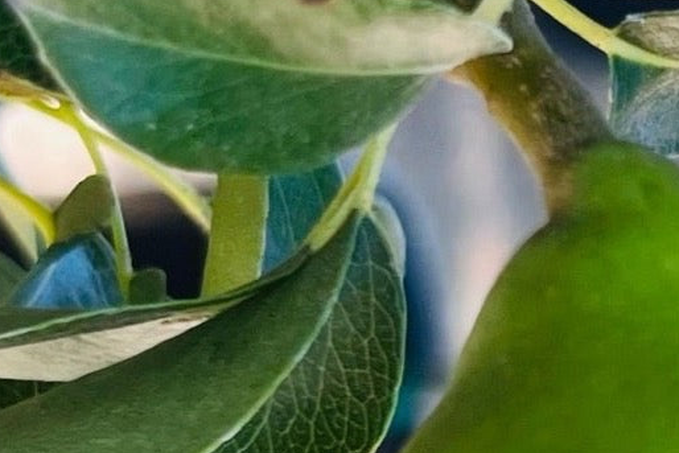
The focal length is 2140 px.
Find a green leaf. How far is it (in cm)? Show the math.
Position in the image: (242, 57)
Edges: (36, 41), (503, 49)
Span in pixels = sqrt((503 - 36)^2 + (49 - 41)^2) = 467 px
Actual span ≈ 4.4 cm
Distance = focal length * actual span / span in pixels = 2140 * 4.4 / 467 = 20.2 cm
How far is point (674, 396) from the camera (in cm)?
21.9
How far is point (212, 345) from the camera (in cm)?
22.0
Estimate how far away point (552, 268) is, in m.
0.235
